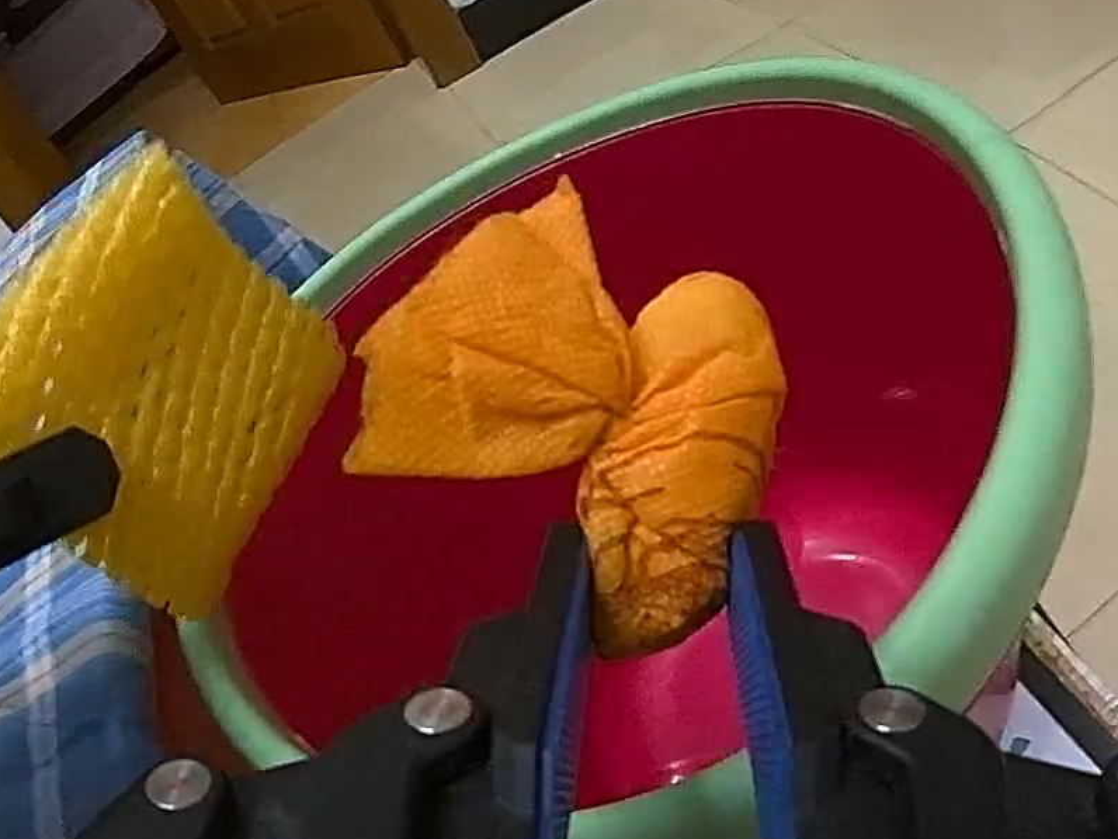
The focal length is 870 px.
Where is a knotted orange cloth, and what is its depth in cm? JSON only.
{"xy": [648, 394], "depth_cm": 12.0}
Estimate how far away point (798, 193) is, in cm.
27.8
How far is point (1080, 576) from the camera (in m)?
0.620
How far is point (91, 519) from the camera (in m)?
0.136
